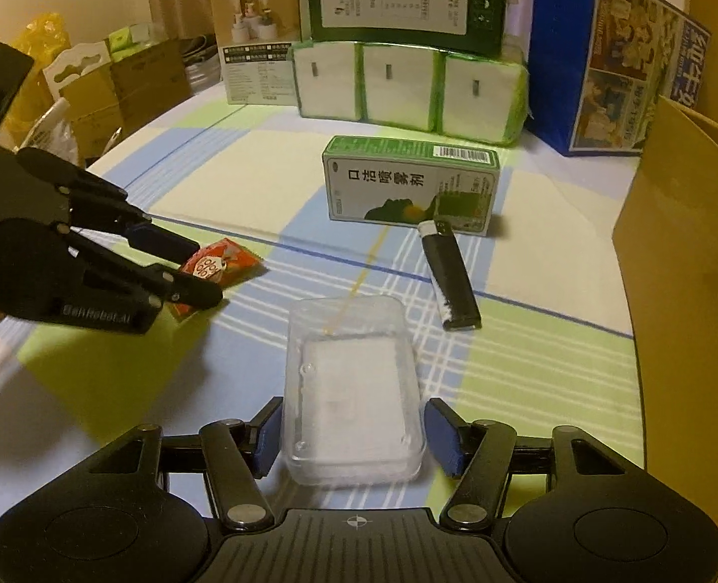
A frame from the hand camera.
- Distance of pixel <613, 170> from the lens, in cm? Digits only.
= 34.4
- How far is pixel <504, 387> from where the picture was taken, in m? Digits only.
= 0.180
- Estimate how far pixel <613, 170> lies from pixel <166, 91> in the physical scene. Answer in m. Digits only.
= 1.318
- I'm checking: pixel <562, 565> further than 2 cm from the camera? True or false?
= true
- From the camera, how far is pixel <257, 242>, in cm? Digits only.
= 26.4
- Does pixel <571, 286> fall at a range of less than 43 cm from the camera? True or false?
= true
